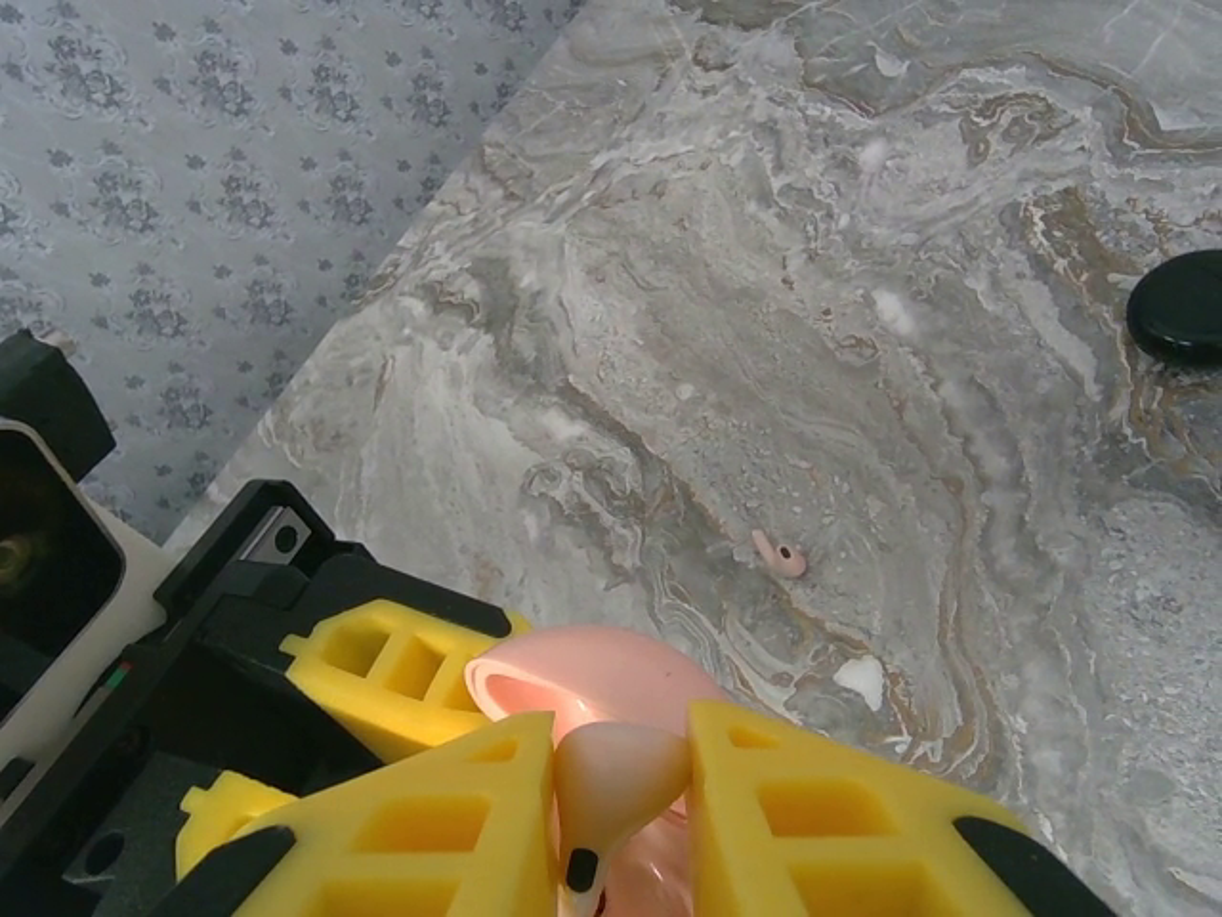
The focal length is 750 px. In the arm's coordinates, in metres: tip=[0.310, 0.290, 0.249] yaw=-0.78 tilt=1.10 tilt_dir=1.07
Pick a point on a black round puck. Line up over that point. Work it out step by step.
Black round puck: pixel (1180, 308)
Where the gripper would land: (622, 741)
Gap right in the image ~ 0.136 m
Gap up in the image ~ 0.180 m
Image right, in the arm's axes = (cos(yaw), sin(yaw)) = (cos(-0.78), sin(-0.78)) = (0.711, -0.703)
Image up, in the arm's axes = (-sin(yaw), cos(yaw)) = (0.703, 0.711)
Move = gap right * image right + gap up * image up = 0.136 * (0.711, -0.703) + 0.180 * (0.703, 0.711) = (0.223, 0.032) m
Target = tip + move = (0.310, 0.290) + (0.223, 0.032) = (0.533, 0.322) m
Distance to move = sqrt(0.223**2 + 0.032**2) = 0.225 m
Already lined up (within 0.02 m)? 0.225 >= 0.02, so no
